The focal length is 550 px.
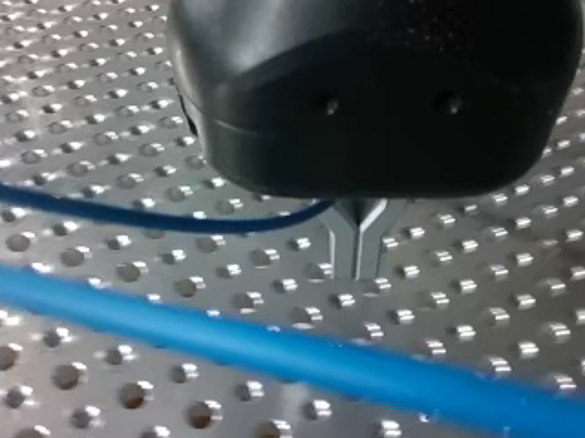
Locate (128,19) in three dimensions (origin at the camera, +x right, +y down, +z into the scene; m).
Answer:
(-0.087, -0.106, 0.302)

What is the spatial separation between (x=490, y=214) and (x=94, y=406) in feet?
0.52

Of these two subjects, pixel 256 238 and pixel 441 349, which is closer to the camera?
pixel 441 349

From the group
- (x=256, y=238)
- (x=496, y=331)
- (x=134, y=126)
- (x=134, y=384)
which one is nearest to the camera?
(x=134, y=384)

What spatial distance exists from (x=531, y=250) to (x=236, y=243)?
0.361ft

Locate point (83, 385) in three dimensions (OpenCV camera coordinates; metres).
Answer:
(-0.059, 0.047, 0.158)

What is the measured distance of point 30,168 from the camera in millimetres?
217

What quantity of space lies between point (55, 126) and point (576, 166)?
0.740 ft

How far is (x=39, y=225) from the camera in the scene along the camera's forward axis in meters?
0.20

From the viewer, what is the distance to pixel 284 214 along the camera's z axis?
0.21m

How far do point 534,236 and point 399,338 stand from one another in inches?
3.02

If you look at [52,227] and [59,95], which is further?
[59,95]

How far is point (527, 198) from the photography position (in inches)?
8.95

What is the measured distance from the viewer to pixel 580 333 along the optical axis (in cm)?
18.2

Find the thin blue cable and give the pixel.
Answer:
(103,208)

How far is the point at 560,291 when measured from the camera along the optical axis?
7.66 inches

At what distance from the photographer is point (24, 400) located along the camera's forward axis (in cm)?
15.4

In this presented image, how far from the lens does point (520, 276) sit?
198 mm
